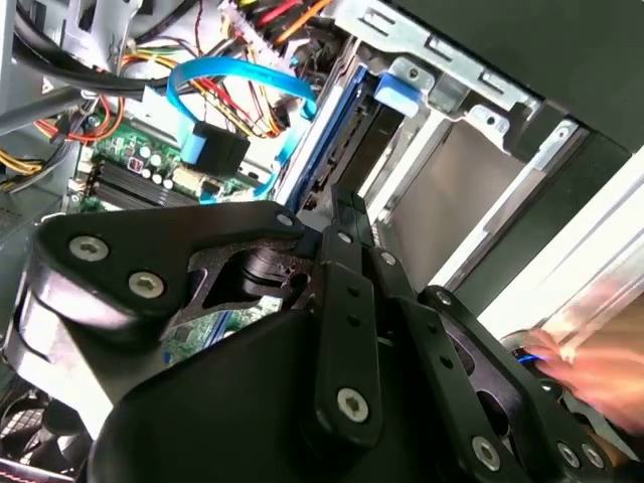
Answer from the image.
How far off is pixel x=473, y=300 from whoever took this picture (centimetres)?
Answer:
17.7
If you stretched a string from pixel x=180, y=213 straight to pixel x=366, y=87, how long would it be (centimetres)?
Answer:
9.5
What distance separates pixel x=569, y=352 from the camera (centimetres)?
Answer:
37.1
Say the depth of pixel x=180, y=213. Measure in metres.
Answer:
0.094
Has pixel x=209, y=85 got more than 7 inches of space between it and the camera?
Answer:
Yes
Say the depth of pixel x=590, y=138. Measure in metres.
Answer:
0.141
